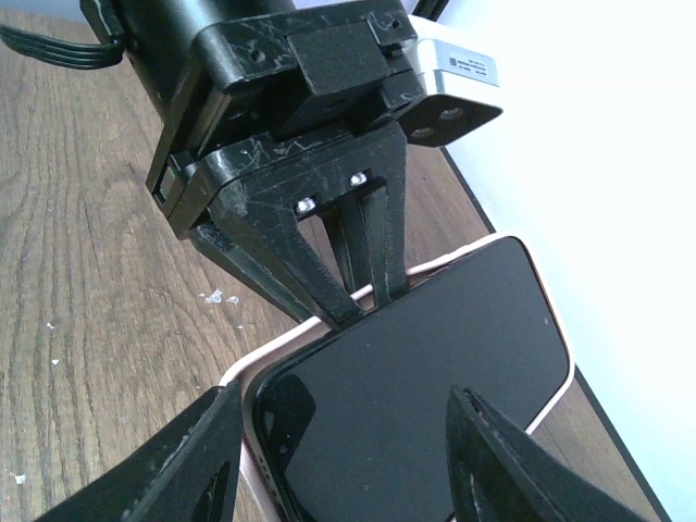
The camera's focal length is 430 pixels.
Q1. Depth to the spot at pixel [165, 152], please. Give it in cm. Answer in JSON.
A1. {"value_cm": 13.2}

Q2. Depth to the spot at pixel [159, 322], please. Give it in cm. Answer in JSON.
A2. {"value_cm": 31.9}

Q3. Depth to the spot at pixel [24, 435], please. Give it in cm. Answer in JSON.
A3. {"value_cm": 24.9}

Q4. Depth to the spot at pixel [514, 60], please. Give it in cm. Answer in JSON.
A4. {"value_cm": 55.1}

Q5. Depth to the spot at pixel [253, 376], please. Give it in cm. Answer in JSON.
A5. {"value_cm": 11.6}

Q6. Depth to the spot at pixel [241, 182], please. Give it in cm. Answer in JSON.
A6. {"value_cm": 11.0}

